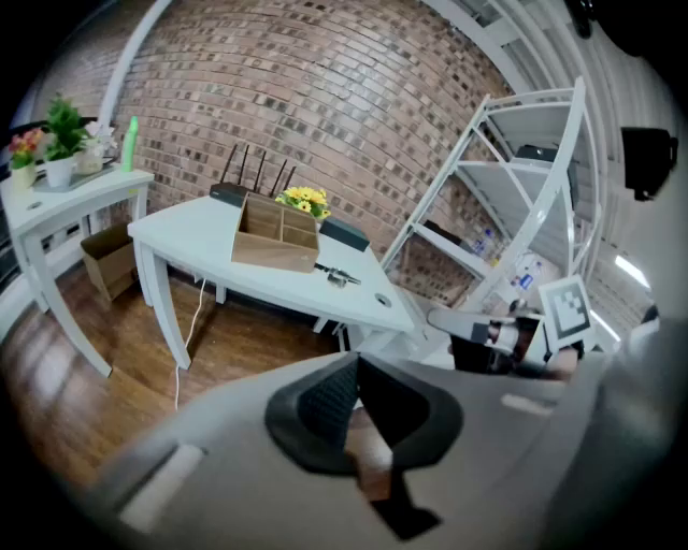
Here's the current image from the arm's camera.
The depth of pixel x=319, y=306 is 359 millimeters.
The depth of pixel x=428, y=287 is 1195 millimeters.
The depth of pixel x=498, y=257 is 603 millimeters.
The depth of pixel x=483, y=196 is 784 millimeters.
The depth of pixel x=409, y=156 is 705 millimeters.
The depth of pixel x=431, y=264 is 1084 millimeters.
